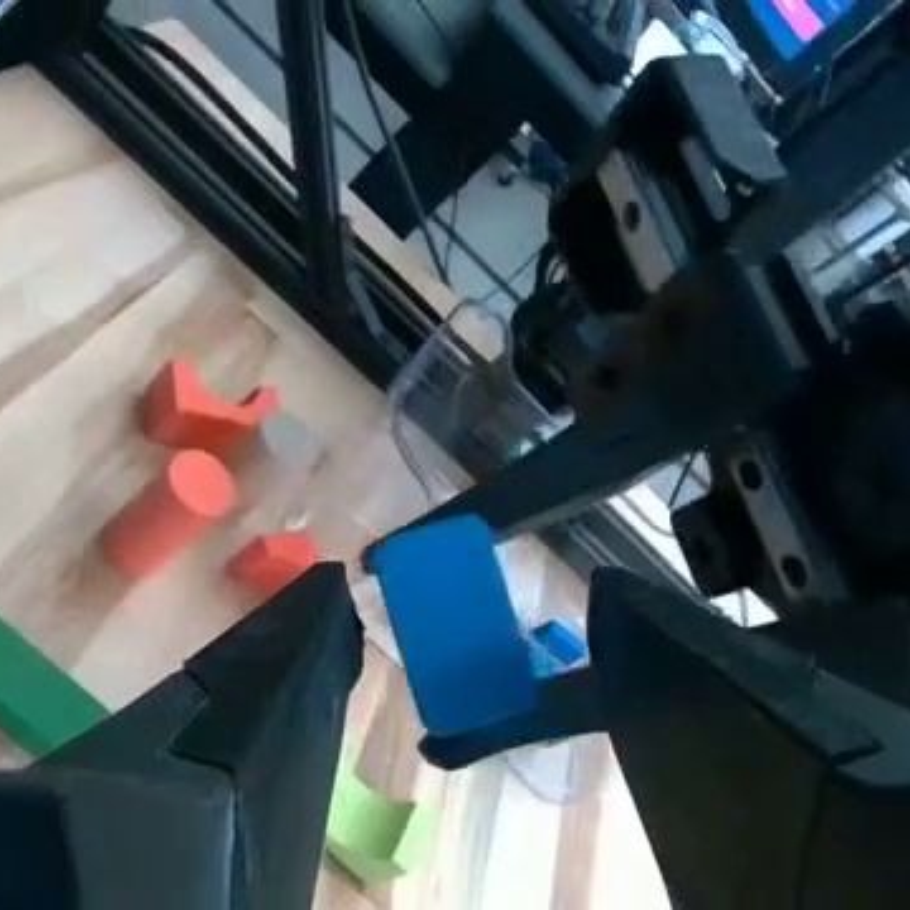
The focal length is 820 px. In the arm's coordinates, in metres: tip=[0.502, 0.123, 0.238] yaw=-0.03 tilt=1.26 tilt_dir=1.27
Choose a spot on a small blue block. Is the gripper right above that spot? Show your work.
Small blue block: pixel (433, 564)
Where the gripper would land: (478, 599)
Error right in the image ~ -0.008 m
Error up in the image ~ 0.002 m
Image right, in the arm's axes = (cos(yaw), sin(yaw)) = (cos(-0.03), sin(-0.03)) = (1.000, -0.030)
Image up, in the arm's axes = (-sin(yaw), cos(yaw)) = (0.030, 1.000)
Move = error right * image right + error up * image up = -0.008 * (1.000, -0.030) + 0.002 * (0.030, 1.000) = (-0.008, 0.002) m
New position = tip + move = (0.502, 0.123) + (-0.008, 0.002) = (0.494, 0.125) m
Length of the move = sqrt((-0.008)**2 + 0.002**2) = 0.008 m
Lined up (within 0.02 m)? 0.008 < 0.02, so yes
